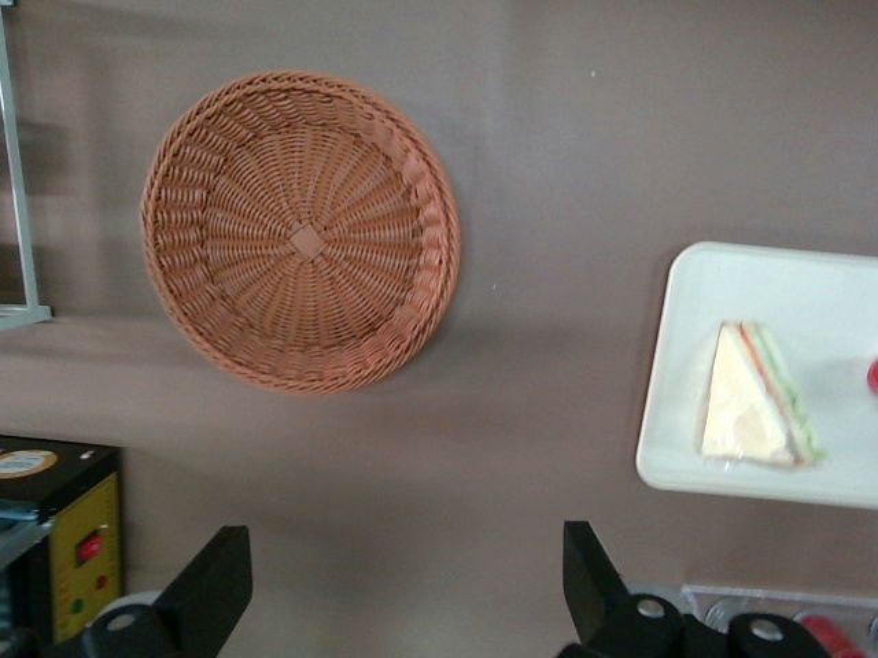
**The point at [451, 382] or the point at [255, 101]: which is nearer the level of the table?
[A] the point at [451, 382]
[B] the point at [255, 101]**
A

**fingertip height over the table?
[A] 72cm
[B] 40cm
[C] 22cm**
B

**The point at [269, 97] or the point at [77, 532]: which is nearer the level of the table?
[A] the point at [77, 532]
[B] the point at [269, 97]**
B

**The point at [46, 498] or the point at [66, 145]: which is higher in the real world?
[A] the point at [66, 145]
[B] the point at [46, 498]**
B

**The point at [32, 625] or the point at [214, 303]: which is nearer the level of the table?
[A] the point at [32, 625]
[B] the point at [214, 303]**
B

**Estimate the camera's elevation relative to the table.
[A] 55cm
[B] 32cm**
A

